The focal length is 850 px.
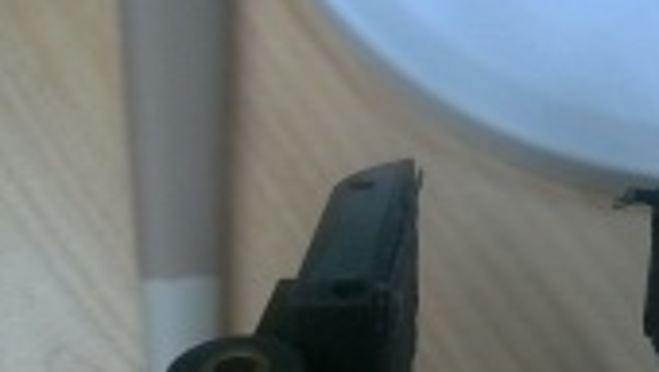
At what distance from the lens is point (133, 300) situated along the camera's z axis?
0.583 feet

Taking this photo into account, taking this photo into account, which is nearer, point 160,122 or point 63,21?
point 160,122

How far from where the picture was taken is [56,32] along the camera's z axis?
0.198 metres

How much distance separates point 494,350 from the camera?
0.555 feet

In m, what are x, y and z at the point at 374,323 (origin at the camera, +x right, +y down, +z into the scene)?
(0.004, 0.012, 0.075)

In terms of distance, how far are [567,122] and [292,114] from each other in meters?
0.060

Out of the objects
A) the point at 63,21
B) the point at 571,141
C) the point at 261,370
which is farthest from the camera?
the point at 63,21

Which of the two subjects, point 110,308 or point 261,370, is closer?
point 261,370

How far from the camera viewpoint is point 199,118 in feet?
0.581

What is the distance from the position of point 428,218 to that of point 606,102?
0.046m

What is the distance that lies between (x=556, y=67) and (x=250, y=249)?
76 mm

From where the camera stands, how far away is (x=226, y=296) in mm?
175

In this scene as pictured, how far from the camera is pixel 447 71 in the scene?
0.180 meters

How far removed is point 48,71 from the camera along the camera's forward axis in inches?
7.68

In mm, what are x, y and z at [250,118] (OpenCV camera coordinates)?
(-17, -15, 189)

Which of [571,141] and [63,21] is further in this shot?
[63,21]

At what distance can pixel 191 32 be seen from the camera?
0.182 m

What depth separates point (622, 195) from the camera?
0.177 meters

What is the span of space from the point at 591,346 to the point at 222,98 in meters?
0.093

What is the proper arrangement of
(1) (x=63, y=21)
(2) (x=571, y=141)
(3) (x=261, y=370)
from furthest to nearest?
(1) (x=63, y=21), (2) (x=571, y=141), (3) (x=261, y=370)

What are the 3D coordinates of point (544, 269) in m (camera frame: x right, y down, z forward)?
(0.046, 0.018, 0.174)

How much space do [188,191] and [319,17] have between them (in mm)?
53

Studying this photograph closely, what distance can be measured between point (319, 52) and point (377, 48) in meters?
0.017
